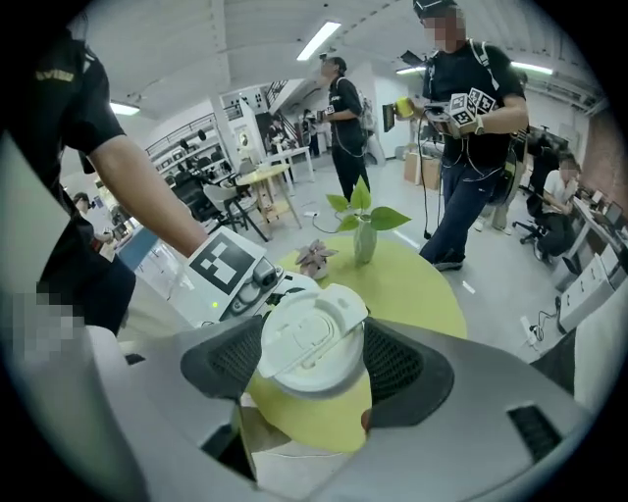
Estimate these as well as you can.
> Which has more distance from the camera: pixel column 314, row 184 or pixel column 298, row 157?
pixel column 298, row 157
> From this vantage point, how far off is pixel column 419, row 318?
0.24m
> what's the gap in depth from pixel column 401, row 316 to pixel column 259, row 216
1.96m
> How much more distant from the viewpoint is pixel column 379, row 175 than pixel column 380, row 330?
2.72m
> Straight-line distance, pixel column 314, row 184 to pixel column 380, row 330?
3.12m
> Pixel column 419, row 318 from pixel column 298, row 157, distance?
4.49m
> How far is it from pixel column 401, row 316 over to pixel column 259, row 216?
2.30m
